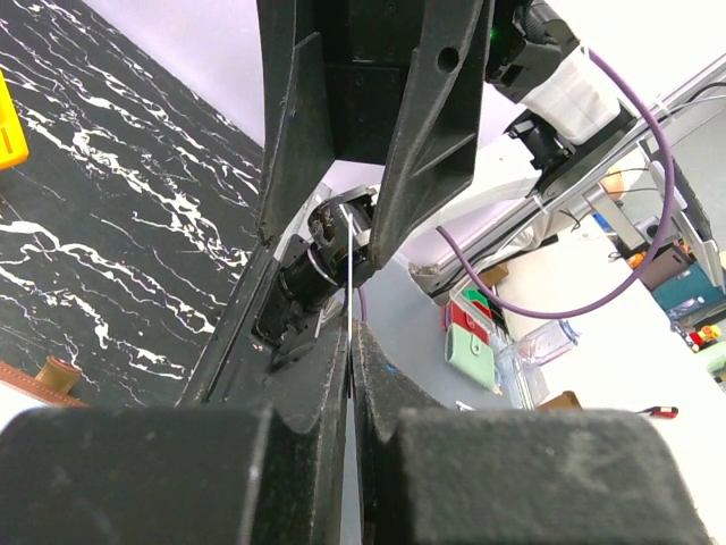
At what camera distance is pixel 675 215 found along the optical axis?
1.938 feet

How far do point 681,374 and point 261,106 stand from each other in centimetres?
240.3

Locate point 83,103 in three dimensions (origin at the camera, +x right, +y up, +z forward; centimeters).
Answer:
(-29.8, 18.9, 48.2)

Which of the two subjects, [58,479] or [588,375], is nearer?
[58,479]

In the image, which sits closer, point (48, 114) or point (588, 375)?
point (48, 114)

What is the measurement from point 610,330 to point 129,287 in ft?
9.146

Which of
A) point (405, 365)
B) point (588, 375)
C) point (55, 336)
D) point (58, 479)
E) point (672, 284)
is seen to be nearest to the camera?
point (58, 479)

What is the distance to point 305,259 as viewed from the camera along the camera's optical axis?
496 millimetres

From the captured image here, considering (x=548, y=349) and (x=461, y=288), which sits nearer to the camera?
(x=548, y=349)

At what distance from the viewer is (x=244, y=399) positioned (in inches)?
15.82

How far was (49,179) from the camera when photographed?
1.289ft

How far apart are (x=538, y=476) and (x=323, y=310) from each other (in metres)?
0.527

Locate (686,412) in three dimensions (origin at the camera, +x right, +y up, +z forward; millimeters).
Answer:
(1557, -639, 2056)

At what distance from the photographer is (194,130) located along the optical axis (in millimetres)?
605

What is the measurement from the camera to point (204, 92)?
67.5cm

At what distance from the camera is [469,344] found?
2.435ft

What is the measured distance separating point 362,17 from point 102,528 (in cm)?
20.8

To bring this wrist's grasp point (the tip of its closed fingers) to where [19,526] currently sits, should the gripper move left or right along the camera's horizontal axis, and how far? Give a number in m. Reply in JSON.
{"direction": "left", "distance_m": 0.020}

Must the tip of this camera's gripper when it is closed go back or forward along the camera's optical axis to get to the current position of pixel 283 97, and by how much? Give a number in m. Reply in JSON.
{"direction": "forward", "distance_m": 0.035}

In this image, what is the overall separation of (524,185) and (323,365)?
0.464 m

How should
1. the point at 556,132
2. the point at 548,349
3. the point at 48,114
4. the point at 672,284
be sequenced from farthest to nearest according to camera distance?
1. the point at 672,284
2. the point at 548,349
3. the point at 556,132
4. the point at 48,114

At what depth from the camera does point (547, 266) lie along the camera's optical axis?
326.3 cm

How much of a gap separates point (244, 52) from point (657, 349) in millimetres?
2519

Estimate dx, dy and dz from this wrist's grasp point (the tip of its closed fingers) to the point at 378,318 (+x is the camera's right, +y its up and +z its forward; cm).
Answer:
(3.6, -4.3, 49.2)

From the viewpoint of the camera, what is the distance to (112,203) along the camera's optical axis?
427mm

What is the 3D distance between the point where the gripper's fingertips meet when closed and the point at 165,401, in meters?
0.257

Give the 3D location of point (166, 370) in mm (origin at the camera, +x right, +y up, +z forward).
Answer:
(-154, -77, 361)
